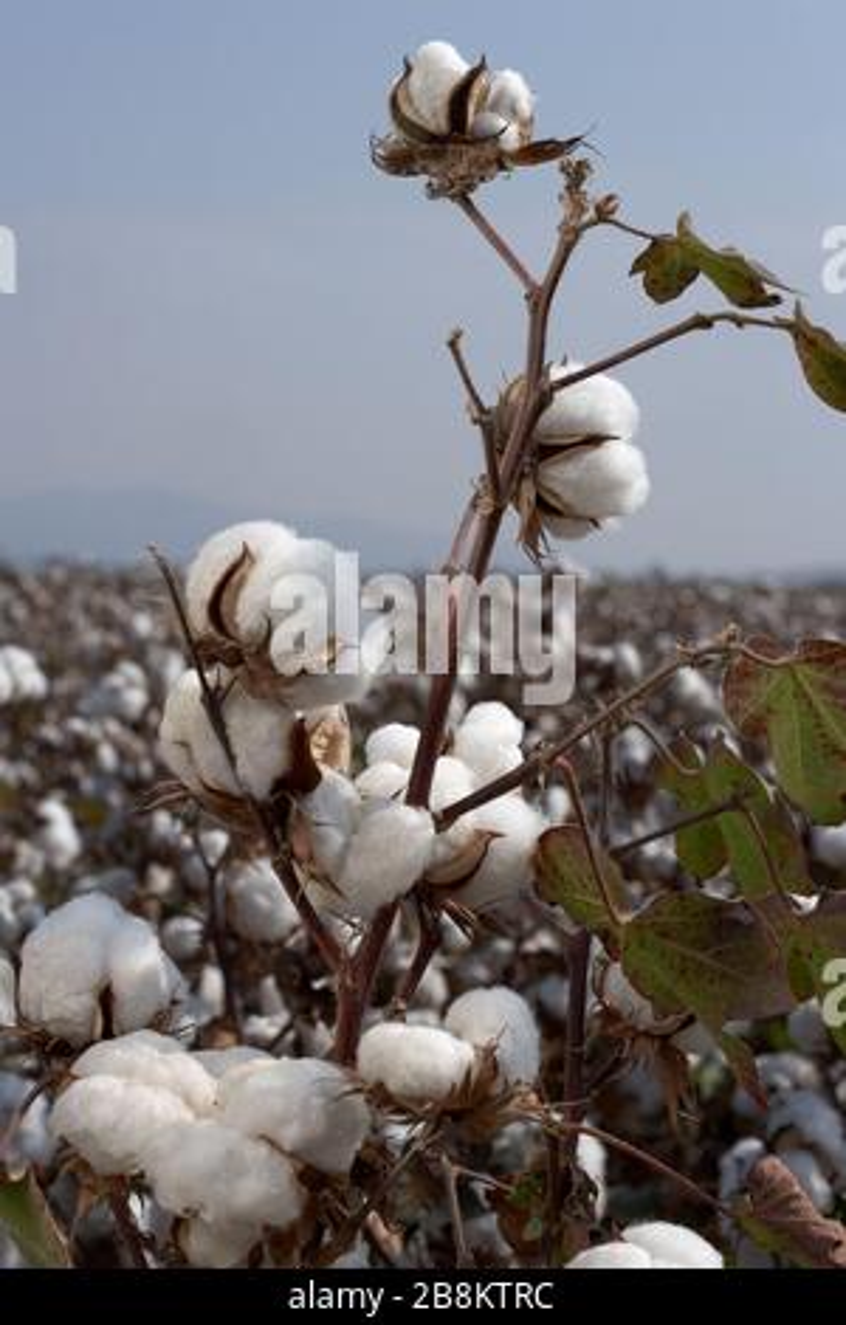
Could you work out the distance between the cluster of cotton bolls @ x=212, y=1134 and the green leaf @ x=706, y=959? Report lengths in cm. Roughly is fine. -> 20 centimeters
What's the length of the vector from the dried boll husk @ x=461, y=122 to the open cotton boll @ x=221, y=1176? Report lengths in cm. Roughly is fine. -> 43 centimeters
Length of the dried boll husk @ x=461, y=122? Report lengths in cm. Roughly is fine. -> 7 centimeters
